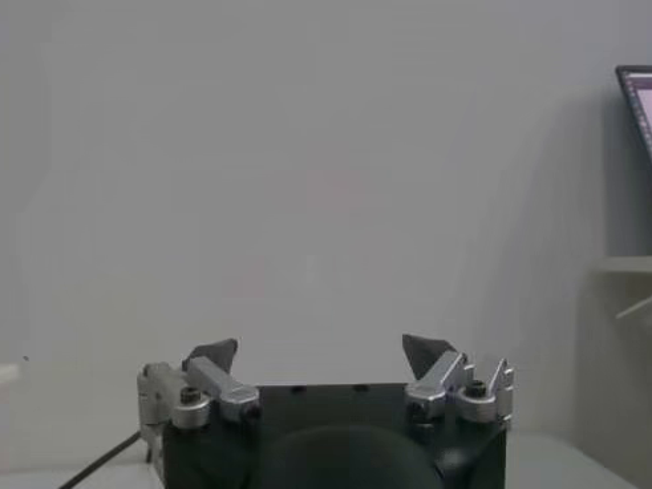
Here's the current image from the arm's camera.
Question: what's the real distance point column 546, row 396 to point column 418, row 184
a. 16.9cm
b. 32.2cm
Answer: b

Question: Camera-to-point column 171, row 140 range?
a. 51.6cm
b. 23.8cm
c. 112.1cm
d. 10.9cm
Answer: a

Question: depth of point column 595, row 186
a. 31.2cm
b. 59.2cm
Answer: b

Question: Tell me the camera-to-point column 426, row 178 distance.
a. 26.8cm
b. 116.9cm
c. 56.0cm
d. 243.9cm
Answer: c

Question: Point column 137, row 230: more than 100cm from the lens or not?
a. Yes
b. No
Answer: b

